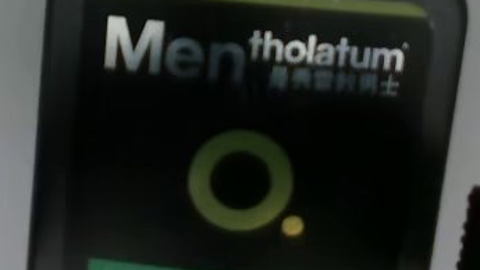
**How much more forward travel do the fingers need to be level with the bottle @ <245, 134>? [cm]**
That'd be 0.7 cm.

